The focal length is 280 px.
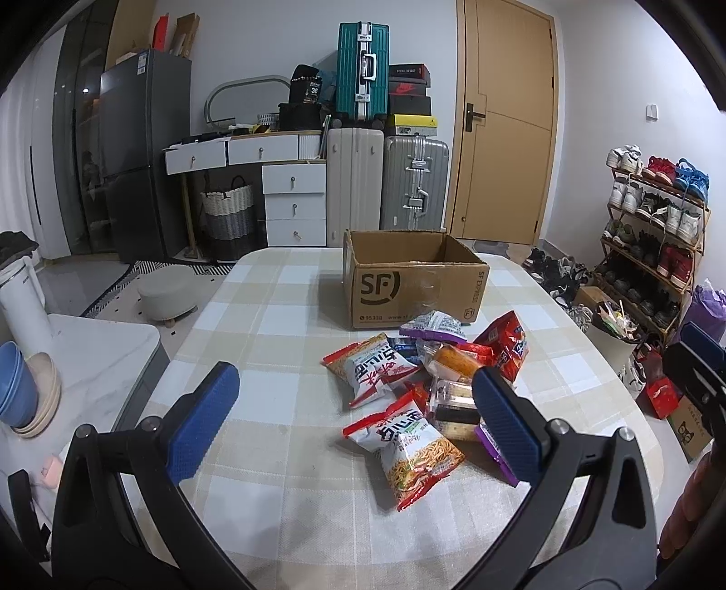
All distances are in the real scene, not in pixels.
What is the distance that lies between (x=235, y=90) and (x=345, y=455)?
221.4 cm

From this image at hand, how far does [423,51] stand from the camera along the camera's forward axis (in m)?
1.47

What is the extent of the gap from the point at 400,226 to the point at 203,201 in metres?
1.25

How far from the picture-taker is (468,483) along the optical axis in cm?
20.9

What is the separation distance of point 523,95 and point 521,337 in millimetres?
2393

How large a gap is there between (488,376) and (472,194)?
2283 mm

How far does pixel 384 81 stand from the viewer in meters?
1.25

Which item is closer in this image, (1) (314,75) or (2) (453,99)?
(1) (314,75)

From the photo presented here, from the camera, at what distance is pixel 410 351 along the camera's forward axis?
0.35 meters

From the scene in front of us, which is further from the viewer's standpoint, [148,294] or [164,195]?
[164,195]

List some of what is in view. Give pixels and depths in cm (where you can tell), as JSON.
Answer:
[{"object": "open cardboard box", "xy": [413, 283], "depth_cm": 39.0}, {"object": "table", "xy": [272, 326], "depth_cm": 42.6}, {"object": "white side counter", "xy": [91, 353]}, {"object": "shoe rack", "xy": [653, 253]}]

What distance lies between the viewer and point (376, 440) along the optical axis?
0.23 meters

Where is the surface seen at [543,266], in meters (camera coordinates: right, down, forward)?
(1.309, -0.127, 1.633)

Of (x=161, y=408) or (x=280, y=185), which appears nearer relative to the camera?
(x=161, y=408)

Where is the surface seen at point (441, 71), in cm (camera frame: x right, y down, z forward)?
(62.9, -159.0, 155.4)

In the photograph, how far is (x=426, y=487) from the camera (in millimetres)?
194

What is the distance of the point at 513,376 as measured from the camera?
0.32 meters

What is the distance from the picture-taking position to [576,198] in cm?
170.9
